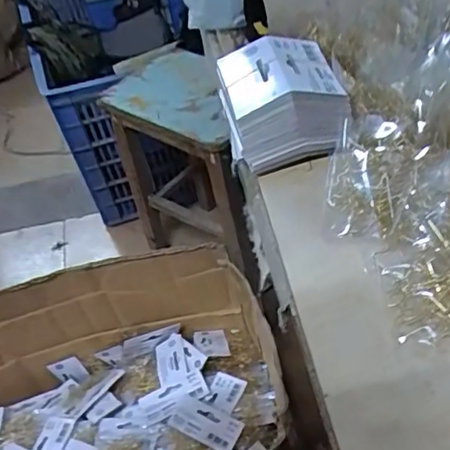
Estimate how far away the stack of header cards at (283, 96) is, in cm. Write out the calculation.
Endpoints: (267, 35), (267, 173)
Actual span ≈ 12.5 cm
Span in pixels = 173 - 35 = 138 px
Focal length ≈ 550 px
Distance = focal length * actual span / span in pixels = 550 * 12.5 / 138 = 49.8 cm
